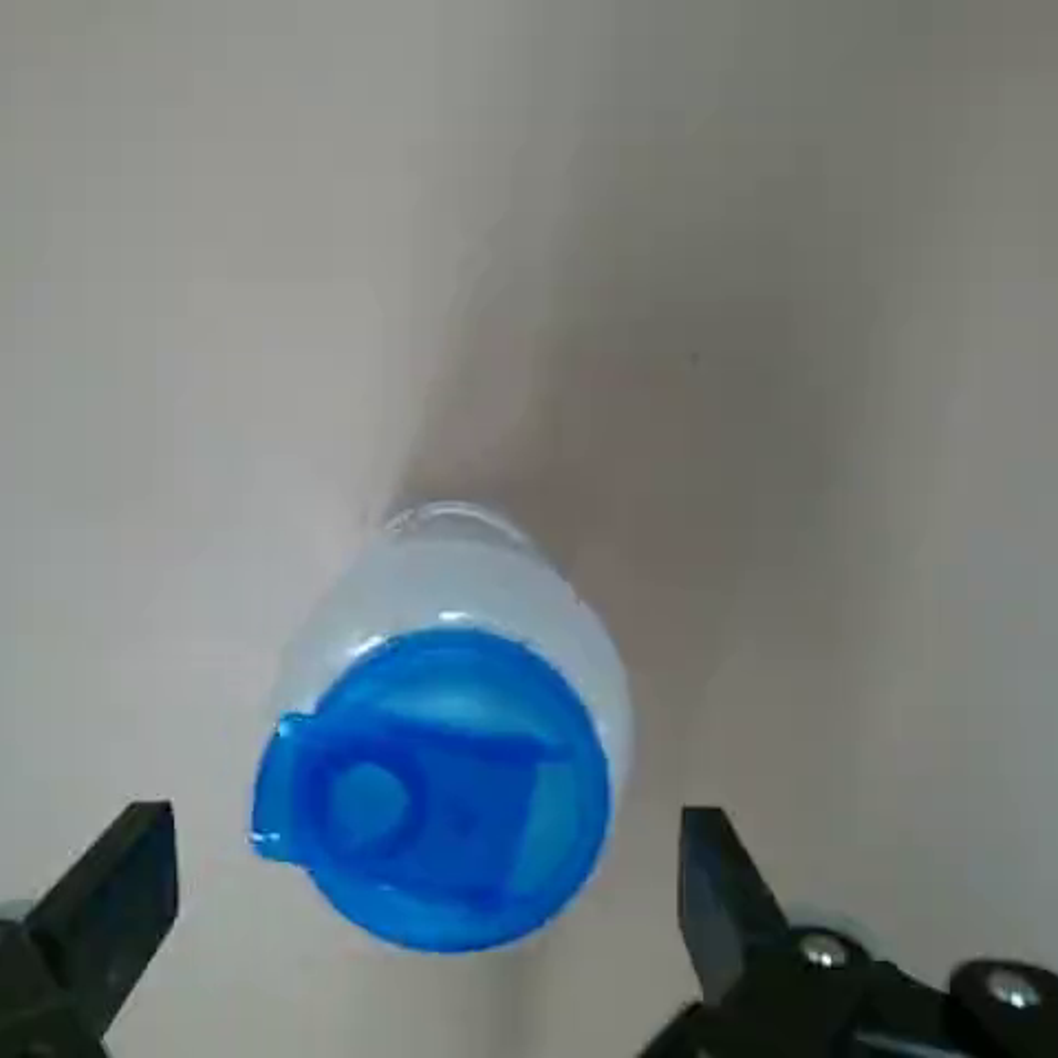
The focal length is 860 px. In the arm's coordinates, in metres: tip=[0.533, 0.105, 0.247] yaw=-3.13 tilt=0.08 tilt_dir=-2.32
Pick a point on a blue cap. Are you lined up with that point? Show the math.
Blue cap: pixel (433, 790)
Where the gripper would land: (433, 797)
Error right in the image ≈ 0.000 m
Error up in the image ≈ 0.001 m
Image right, in the arm's axes = (cos(yaw), sin(yaw)) = (cos(-3.13), sin(-3.13)) = (-1.000, -0.012)
Image up, in the arm's axes = (-sin(yaw), cos(yaw)) = (0.012, -1.000)
Move = error right × image right + error up × image up = 0.000 × (-1.000, -0.012) + 0.001 × (0.012, -1.000) = (0.000, -0.001) m
New position = tip + move = (0.533, 0.105) + (0.000, -0.001) = (0.533, 0.104) m
Distance to move = √(0.000² + (-0.001)²) = 0.001 m
Lined up (within 0.02 m)? 0.001 < 0.02, so yes
